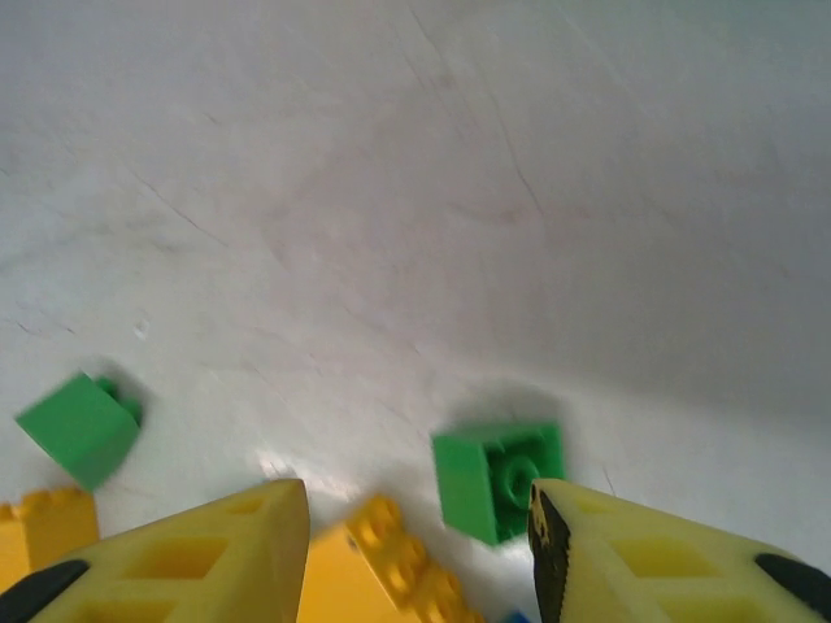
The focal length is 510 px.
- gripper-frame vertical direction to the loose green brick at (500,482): down
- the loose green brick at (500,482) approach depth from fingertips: 1.9 in
